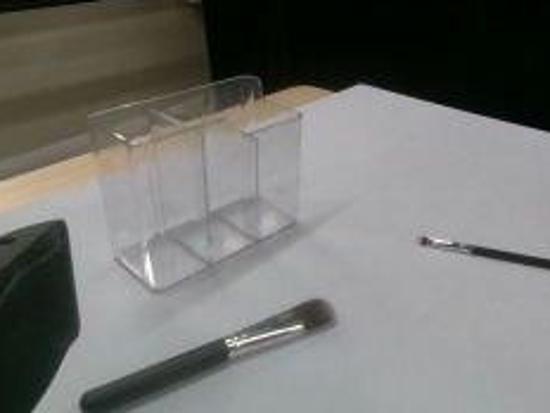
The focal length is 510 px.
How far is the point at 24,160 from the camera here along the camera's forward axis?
155.0cm

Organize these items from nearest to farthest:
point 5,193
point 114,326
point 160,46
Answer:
point 114,326 < point 5,193 < point 160,46

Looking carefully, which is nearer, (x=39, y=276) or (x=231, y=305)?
(x=39, y=276)

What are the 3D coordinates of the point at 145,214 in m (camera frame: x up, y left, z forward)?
(-0.005, 0.072, 0.284)

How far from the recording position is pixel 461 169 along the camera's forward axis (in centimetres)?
45.9

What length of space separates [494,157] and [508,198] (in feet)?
0.262

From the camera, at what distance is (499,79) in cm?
95.1

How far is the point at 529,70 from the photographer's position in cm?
90.3

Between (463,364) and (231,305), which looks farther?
(231,305)

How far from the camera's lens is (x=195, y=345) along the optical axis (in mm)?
275

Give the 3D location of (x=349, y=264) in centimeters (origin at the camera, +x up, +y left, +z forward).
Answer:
(-3.8, -4.9, 33.9)

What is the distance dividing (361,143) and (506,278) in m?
0.221

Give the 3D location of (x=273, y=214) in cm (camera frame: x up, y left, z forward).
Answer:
(-0.6, 0.1, 35.9)

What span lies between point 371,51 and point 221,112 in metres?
0.882

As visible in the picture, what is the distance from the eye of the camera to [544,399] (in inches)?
9.73

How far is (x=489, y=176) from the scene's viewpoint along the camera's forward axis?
0.448 metres

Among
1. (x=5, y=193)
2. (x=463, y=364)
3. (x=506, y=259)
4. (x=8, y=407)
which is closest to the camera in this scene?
(x=8, y=407)

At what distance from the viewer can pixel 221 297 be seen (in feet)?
1.017

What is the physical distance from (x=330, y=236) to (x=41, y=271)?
11.82 inches

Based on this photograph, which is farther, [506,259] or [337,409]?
[506,259]

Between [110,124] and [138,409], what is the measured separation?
16.3cm

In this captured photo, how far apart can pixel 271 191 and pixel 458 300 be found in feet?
0.447

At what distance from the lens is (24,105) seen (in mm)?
1468
